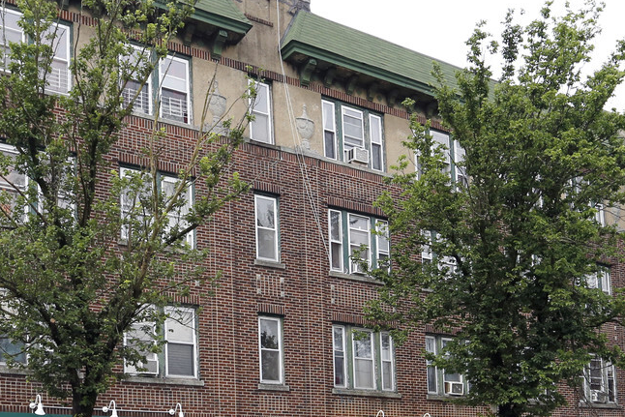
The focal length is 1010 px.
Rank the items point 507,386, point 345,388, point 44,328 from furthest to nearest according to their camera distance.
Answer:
point 345,388 > point 507,386 > point 44,328

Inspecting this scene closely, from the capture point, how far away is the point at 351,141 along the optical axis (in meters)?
26.9

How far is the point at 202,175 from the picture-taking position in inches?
653

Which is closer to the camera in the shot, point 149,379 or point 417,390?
point 149,379

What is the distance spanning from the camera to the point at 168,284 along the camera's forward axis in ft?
63.8

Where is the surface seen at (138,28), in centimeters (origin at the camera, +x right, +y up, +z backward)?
(-320, 332, -1857)

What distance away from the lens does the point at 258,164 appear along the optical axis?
2438cm

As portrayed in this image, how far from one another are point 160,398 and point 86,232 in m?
6.99

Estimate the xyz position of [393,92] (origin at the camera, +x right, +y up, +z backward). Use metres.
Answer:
(2.21, 3.18, -27.85)

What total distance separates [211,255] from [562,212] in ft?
25.3

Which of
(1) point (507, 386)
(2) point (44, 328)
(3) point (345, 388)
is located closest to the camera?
(2) point (44, 328)

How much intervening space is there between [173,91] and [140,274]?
8.35m

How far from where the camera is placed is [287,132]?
2529cm

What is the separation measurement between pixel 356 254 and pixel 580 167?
5598mm

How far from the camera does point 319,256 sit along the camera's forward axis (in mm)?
25177

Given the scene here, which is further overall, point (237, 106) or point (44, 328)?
point (237, 106)

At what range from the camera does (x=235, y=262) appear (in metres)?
23.4

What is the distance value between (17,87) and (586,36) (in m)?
12.2

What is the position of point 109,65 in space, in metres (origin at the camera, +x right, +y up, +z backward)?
(-3.24, 2.29, -16.06)

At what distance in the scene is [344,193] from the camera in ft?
85.8

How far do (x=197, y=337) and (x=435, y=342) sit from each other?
8.08m

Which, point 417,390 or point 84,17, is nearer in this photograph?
point 84,17

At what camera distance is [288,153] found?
2508cm
